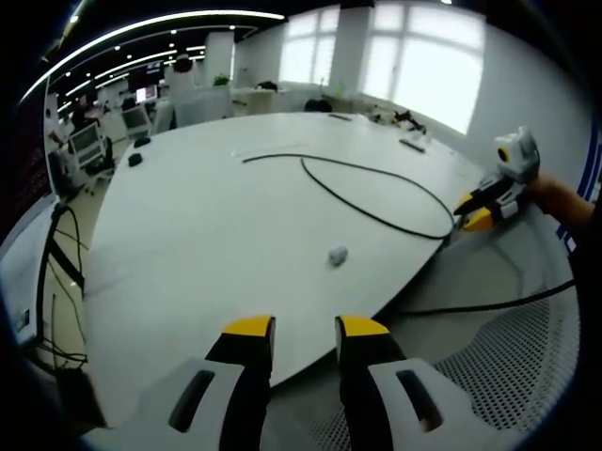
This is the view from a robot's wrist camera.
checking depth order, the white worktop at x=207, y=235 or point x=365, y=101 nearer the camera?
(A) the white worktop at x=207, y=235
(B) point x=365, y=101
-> (A)
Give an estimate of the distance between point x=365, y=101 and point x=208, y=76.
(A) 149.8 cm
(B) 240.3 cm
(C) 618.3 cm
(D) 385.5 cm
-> (D)
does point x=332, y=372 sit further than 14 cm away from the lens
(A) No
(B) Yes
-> (B)
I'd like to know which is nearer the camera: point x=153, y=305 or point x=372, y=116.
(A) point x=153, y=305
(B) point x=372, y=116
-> (A)
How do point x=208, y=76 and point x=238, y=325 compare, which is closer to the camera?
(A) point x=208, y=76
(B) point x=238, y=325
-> (B)
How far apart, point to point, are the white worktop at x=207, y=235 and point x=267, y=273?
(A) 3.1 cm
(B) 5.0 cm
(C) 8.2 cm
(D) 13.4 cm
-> (D)
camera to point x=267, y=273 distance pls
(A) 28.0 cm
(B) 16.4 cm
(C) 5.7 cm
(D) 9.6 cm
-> (A)
